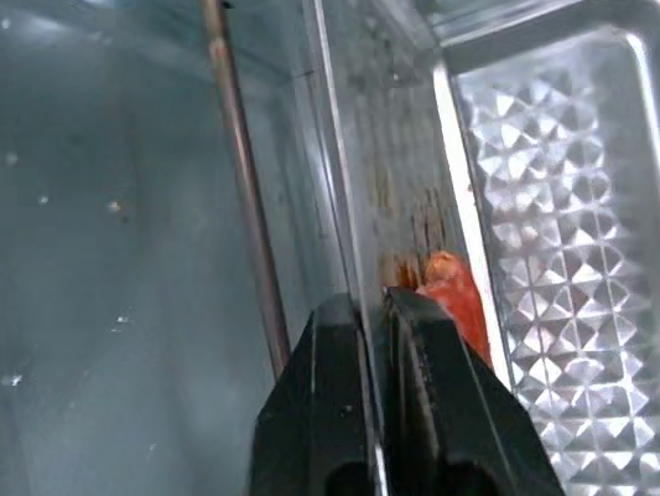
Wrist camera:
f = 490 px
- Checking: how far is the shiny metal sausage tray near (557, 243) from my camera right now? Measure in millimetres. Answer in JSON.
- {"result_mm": 209}
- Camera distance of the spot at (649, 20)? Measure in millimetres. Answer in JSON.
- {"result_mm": 188}
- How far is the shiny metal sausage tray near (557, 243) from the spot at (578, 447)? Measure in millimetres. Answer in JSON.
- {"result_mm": 85}
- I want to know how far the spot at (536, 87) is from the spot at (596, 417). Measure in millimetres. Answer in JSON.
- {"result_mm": 140}
